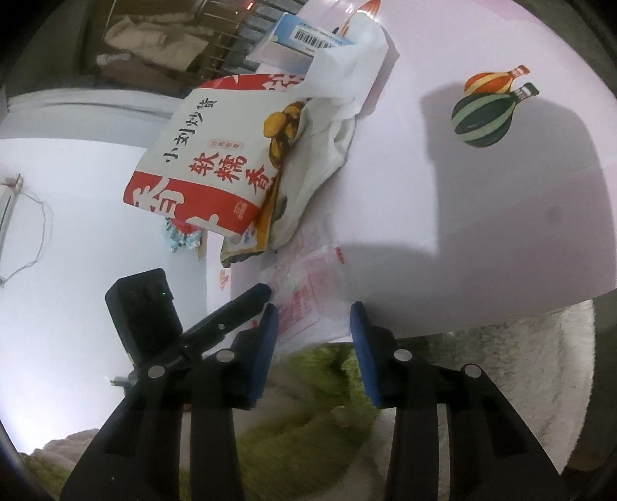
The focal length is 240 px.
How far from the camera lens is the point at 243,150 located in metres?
0.15

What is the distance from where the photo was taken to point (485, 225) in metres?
0.07

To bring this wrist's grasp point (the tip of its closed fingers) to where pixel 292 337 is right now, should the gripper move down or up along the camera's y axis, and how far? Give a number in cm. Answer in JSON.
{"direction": "down", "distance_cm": 2.5}

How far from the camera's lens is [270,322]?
0.341ft

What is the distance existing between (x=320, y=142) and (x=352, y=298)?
0.10m

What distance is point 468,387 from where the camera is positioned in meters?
0.06

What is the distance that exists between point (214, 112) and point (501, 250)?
21.4 cm

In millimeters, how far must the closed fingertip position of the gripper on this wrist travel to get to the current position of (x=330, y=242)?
52

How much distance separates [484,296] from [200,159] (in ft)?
0.62

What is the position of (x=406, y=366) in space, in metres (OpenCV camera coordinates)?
(0.033, 0.037, 0.070)

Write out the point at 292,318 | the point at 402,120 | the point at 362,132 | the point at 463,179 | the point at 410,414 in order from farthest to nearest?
the point at 292,318, the point at 362,132, the point at 402,120, the point at 463,179, the point at 410,414

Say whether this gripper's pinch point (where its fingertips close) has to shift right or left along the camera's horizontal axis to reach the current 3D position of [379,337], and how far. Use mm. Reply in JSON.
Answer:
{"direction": "right", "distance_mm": 27}

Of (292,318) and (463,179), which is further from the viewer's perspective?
(292,318)

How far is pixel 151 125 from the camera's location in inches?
36.27

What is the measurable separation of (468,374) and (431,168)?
0.09 metres

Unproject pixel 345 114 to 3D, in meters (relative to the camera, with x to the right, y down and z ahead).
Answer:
(0.024, -0.095, 0.134)

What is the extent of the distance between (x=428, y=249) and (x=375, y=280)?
0.111ft

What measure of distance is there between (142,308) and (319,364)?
0.15 meters

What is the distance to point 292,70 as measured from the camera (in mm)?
182

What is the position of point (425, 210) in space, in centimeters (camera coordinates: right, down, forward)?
(5.2, -2.1, 9.6)

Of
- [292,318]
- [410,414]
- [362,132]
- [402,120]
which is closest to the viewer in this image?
[410,414]

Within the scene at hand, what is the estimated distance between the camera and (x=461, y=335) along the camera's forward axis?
0.252 ft

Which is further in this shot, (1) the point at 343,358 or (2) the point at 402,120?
(1) the point at 343,358

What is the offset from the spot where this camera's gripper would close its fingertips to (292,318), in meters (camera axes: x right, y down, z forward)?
(-0.014, 0.010, 0.046)

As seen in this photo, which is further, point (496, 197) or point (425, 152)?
point (425, 152)

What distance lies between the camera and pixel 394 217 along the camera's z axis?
0.360 ft

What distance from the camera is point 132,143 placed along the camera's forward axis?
2.874 ft
